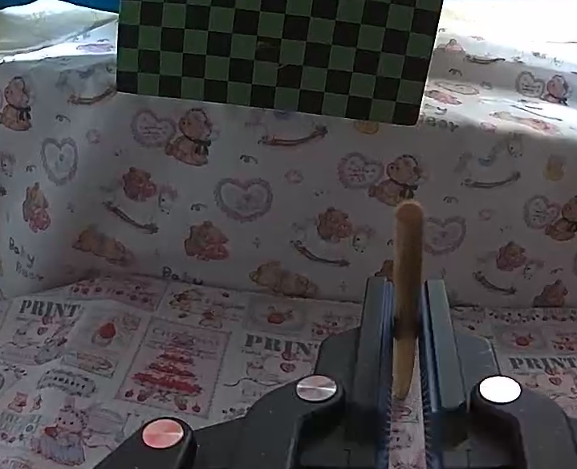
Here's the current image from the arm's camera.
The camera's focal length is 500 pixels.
Operator: Depth order question: does the spot at pixel [283, 105] come after the spot at pixel [236, 201] going away from the camera? Reply YES or NO.
Robot: NO
Operator: Does the wooden chopstick at [407, 264] lie farther from the camera than the green checkerboard card at [280, 6]? Reply YES or NO.
Robot: NO
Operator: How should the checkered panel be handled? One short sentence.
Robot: Hold it by its edges and avoid bending it or smudging the pattern.
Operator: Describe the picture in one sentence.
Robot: A dark two-fingered gripper has an upright wooden stick between its fingers, in front of fabric or paper printed with teddy bears and hearts, with a checkered panel at the top.
Operator: The green checkerboard card at [280, 6] to the wooden chopstick at [407, 264], how far?
Robot: approximately 17.9 centimeters
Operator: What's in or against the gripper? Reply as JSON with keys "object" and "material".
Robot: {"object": "rounded stick", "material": "wood"}
